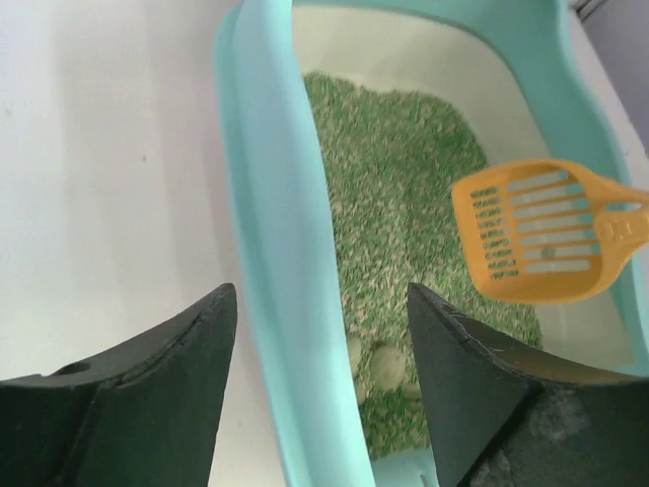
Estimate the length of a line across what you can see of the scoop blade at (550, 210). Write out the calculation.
Physical span ≈ 9.8 cm
Edge pixels: (548, 158), (555, 302)
Apparent span = √((555 − 548)² + (302 − 158)²) = 144 px
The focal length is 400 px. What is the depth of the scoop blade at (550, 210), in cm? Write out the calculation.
Depth = focal length × physical span ÷ apparent span = 400 × 9.8 ÷ 144 = 27.2 cm
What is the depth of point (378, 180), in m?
0.41
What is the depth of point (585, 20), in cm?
74.7
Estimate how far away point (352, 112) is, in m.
0.43
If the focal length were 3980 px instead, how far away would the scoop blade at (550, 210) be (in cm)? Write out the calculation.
Depth = focal length × physical span ÷ apparent span = 3980 × 9.8 ÷ 144 = 270.9 cm
